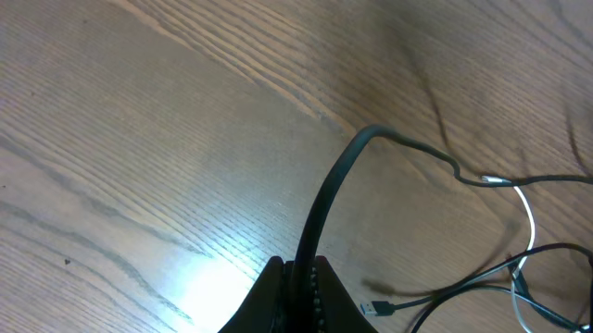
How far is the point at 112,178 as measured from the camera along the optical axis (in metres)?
0.321

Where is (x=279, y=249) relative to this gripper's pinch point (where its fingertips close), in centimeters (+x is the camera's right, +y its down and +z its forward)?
(-2.0, 5.3, 22.2)

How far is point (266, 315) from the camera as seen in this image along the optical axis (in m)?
0.060

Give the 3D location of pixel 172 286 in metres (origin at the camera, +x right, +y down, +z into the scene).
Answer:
(-0.134, 0.127, 0.317)

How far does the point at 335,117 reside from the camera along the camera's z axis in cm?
32.2

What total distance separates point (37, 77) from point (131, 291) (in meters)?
0.255

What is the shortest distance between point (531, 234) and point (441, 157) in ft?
0.411

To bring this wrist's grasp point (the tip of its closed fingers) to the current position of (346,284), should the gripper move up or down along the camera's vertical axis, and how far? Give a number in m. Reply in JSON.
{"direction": "down", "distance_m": 0.090}

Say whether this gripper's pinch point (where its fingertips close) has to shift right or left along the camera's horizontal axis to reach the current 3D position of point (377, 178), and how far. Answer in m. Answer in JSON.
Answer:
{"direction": "right", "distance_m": 0.084}

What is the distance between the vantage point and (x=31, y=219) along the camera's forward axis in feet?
1.050

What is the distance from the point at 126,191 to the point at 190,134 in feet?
0.300

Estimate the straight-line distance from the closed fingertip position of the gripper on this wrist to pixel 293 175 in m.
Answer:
0.226

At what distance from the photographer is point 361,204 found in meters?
0.319

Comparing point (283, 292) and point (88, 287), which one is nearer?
point (283, 292)

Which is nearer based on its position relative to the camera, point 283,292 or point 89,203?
point 283,292

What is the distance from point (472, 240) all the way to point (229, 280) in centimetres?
26.0

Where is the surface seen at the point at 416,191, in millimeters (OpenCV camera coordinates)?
(125, 27, 319)

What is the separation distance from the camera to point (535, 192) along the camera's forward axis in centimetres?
31.8

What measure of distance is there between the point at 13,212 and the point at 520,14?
1.936ft

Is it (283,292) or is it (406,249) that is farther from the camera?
(406,249)

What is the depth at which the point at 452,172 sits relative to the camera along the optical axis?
0.319m

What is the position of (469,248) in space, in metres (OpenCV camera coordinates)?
(0.180, 0.086, 0.316)

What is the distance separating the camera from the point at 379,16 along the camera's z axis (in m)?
0.326

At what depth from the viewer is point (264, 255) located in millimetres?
317

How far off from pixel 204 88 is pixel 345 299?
0.996 feet
